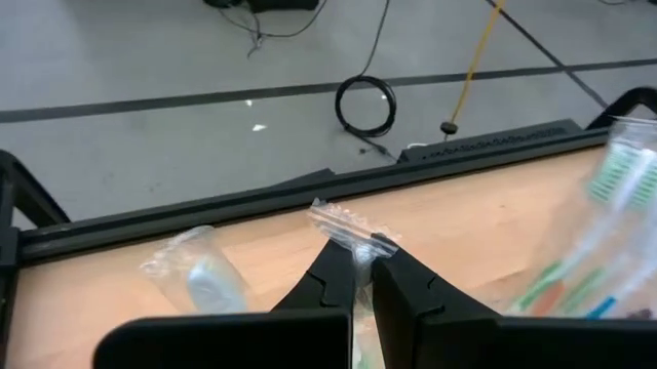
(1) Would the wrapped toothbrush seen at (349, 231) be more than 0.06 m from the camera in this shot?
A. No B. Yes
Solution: B
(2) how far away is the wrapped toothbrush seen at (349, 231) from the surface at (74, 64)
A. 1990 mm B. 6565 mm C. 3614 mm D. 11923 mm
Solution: A
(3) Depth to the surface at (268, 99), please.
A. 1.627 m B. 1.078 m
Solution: A
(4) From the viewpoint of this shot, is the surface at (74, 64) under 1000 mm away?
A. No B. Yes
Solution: A
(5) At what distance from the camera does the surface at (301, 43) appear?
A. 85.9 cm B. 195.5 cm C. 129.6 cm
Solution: B
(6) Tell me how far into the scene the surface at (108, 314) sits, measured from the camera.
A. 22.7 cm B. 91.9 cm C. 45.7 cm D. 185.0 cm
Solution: A
